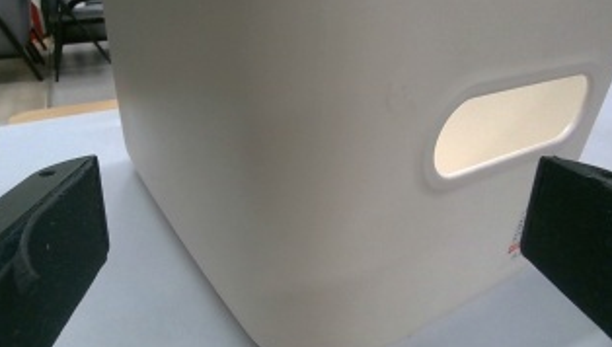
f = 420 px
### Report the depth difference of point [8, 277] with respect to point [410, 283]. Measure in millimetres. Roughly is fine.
About -113 mm

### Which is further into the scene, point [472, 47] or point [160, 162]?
Point [160, 162]

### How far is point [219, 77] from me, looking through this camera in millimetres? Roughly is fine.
About 132 mm

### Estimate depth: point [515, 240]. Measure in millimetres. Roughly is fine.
About 216 mm

